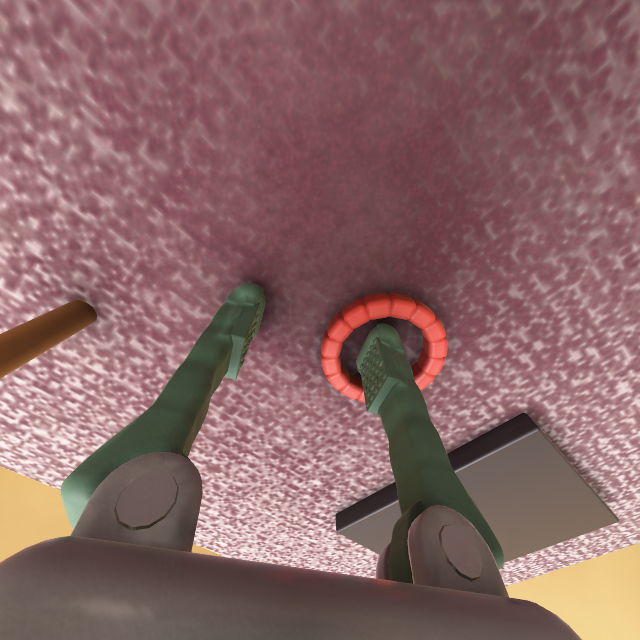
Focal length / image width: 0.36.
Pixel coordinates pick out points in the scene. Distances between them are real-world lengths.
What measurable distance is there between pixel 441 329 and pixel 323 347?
0.059 m

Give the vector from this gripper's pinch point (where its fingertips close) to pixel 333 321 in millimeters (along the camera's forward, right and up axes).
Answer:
(-5, 10, 5)

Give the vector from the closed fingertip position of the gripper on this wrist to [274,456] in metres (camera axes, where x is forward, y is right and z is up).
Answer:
(0.053, -0.030, -0.094)

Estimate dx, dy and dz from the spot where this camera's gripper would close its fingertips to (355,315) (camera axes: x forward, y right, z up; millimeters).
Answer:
(-12, 20, 7)

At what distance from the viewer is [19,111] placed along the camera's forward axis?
3.83 inches

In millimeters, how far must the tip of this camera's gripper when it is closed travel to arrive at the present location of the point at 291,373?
35

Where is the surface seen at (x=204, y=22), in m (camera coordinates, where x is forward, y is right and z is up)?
(0.087, -0.039, 0.100)

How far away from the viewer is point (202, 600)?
1.20 inches

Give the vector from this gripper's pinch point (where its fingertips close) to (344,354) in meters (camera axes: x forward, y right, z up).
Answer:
(0.012, 0.017, -0.014)

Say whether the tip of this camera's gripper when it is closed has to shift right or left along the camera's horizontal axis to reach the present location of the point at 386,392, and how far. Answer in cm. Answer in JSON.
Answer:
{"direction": "right", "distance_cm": 3.0}

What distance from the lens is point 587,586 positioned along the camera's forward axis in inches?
26.26

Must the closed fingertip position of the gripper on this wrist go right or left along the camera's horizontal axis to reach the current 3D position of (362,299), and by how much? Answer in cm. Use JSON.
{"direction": "right", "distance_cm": 2.4}

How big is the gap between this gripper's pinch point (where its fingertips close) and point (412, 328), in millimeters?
53

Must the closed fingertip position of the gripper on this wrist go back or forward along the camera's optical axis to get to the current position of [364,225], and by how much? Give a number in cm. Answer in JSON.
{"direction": "back", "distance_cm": 1.9}

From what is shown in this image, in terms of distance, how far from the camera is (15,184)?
108 mm

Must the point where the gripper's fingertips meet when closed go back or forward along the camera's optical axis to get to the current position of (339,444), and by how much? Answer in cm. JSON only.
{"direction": "forward", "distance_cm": 4.7}

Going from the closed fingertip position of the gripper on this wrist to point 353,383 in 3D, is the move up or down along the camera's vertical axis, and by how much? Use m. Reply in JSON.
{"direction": "down", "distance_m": 0.030}

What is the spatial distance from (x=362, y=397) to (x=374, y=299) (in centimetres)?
5.9

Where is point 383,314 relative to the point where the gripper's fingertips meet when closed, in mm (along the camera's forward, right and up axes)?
(-12, 33, 8)

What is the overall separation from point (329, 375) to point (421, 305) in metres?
0.060
